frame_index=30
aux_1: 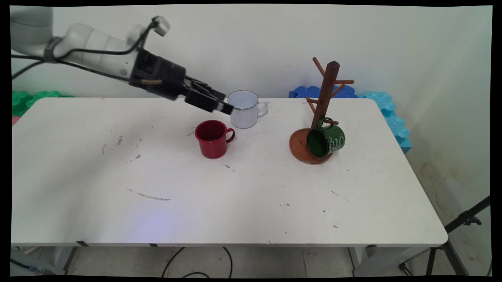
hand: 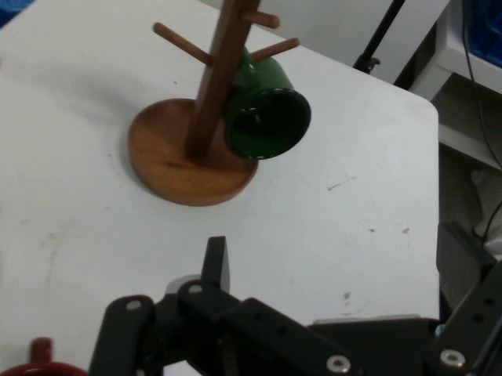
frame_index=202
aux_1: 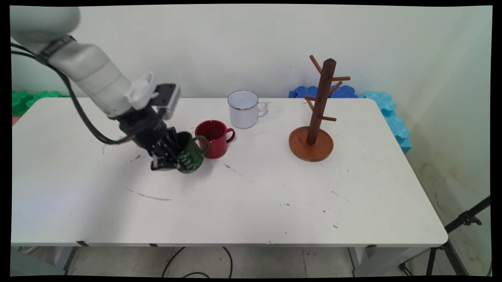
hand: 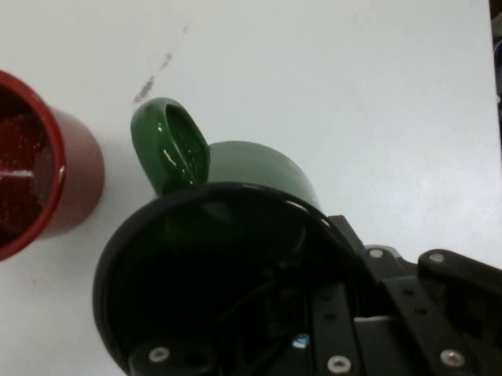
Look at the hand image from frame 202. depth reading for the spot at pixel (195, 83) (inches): 12.5
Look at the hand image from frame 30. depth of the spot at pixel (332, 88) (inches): 27.9
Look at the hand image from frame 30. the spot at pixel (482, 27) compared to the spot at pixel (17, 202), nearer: spot at pixel (17, 202)
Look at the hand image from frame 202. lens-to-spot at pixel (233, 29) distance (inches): 12.6
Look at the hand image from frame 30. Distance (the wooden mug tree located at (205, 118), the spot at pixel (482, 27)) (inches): 33.6
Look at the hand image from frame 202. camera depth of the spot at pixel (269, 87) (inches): 12.6
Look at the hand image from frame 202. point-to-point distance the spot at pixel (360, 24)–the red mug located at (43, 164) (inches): 9.0
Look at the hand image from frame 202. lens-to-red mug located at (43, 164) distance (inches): 12.2
